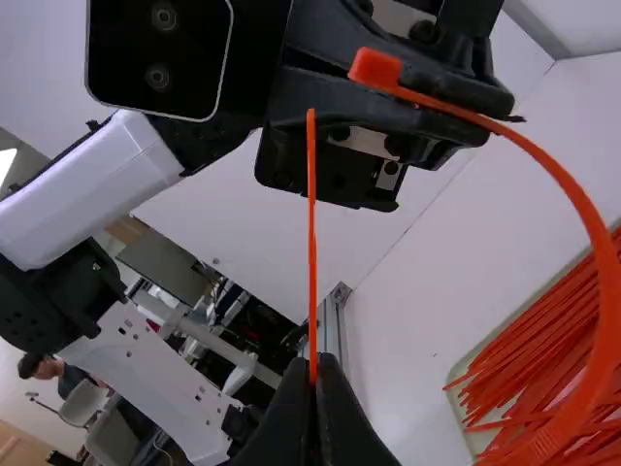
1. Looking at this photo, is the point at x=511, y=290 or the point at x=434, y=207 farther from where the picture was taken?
point at x=434, y=207
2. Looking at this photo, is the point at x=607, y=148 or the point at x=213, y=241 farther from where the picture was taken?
point at x=213, y=241
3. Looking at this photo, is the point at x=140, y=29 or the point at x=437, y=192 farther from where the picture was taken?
point at x=437, y=192
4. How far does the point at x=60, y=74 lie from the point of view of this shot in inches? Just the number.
30.2
